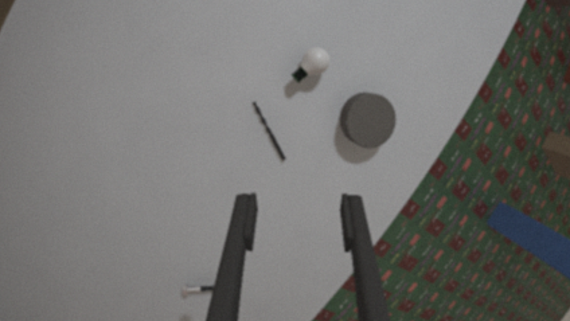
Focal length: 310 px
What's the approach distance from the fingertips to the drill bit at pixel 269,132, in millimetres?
162 millimetres

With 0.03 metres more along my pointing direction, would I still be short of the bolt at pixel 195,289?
Yes

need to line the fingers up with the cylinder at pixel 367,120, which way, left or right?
Right

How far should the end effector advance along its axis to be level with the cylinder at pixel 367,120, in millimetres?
172 millimetres

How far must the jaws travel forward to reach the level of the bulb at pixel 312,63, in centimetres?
17.8 centimetres

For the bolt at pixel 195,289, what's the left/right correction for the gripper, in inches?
4.9 inches left

